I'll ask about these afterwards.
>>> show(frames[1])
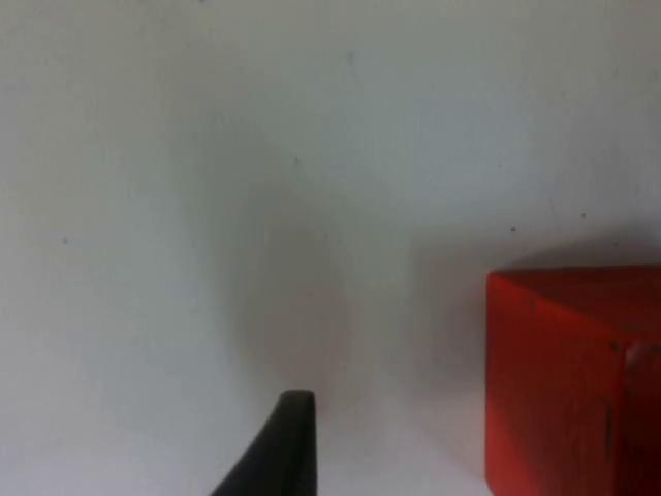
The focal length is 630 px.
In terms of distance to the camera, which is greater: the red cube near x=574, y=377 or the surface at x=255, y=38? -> the surface at x=255, y=38
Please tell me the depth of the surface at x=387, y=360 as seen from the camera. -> 136 millimeters
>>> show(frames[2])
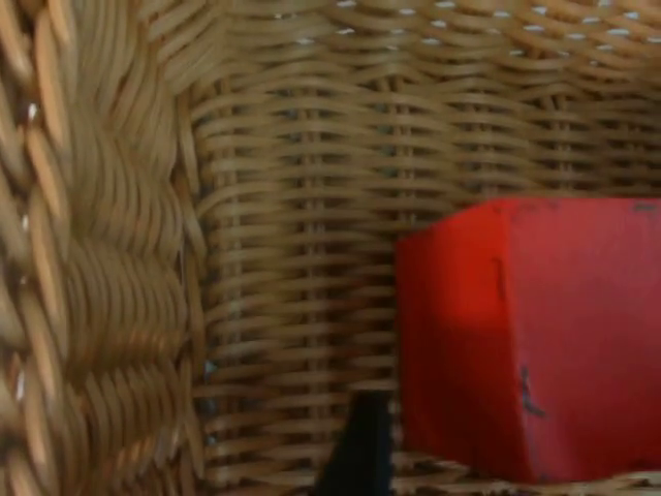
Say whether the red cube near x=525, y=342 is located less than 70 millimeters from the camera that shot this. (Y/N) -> N
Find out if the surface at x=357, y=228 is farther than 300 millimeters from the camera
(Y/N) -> N
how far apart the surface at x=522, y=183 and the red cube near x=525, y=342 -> 72 millimeters
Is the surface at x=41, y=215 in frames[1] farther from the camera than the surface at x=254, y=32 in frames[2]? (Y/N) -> N
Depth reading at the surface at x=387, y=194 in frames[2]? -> 159 millimeters
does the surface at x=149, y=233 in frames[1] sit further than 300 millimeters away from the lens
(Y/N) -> N
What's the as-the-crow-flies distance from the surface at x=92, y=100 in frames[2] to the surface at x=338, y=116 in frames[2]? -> 71 millimeters
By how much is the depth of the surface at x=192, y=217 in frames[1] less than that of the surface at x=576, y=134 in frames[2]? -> 47 millimeters
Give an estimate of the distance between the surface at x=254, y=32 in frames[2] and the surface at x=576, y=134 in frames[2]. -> 91 millimeters
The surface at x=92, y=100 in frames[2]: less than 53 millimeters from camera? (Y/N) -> N
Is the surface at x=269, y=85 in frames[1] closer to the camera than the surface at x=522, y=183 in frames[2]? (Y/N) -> Y
